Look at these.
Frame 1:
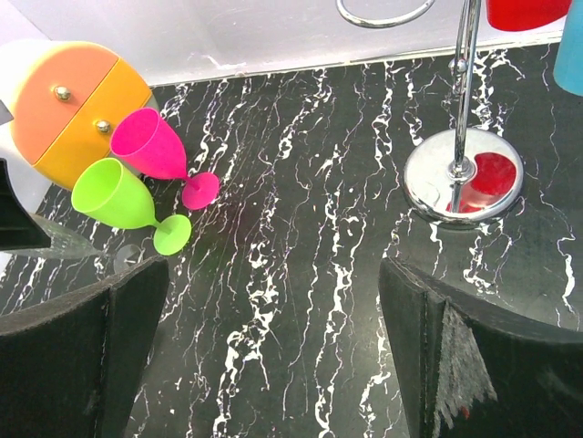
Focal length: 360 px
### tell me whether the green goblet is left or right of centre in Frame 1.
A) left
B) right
A

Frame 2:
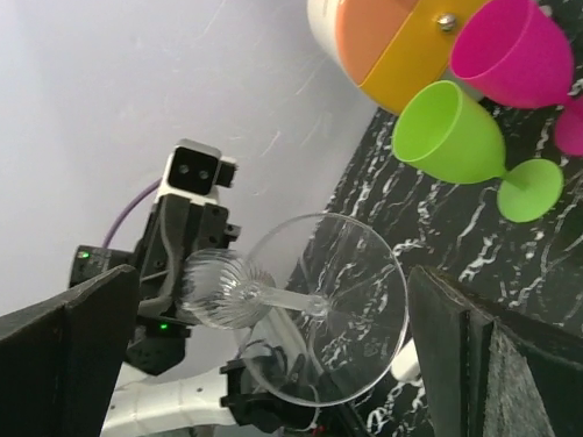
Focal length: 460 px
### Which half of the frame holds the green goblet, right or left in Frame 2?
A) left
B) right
B

